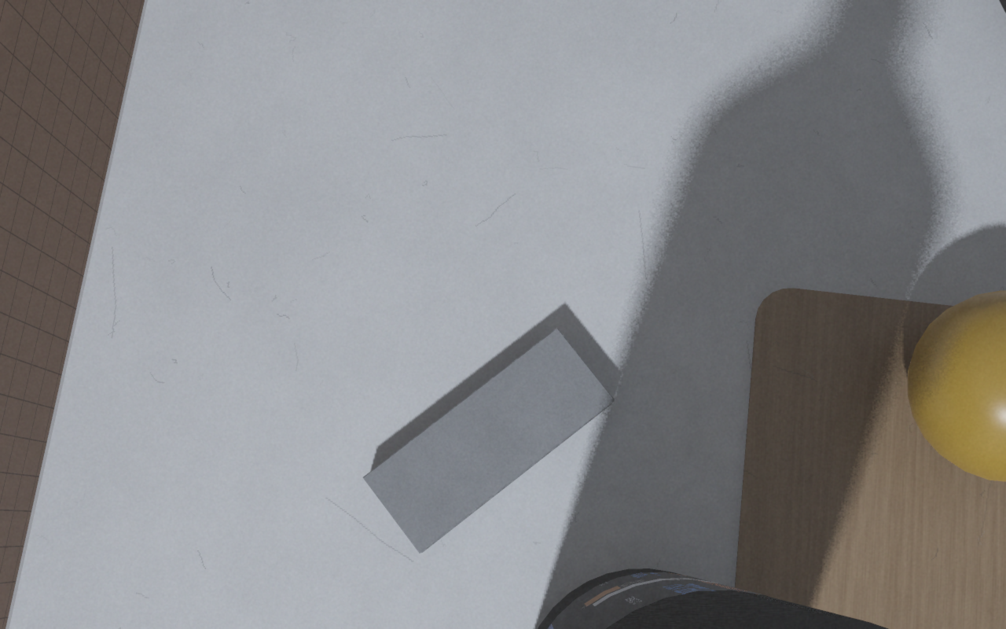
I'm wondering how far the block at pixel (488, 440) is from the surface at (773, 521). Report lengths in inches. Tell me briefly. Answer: Straight-line distance, the surface at (773, 521) to the block at pixel (488, 440): 4.2 inches.
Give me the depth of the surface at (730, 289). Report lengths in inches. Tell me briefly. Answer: The range from the camera to the surface at (730, 289) is 17.2 inches.
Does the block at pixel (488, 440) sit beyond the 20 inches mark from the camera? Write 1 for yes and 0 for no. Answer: 0
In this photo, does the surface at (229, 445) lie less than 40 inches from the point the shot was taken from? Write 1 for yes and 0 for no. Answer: 1
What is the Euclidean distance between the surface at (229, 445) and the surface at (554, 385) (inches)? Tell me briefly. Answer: Measured in 3D, the distance from the surface at (229, 445) to the surface at (554, 385) is 4.8 inches.
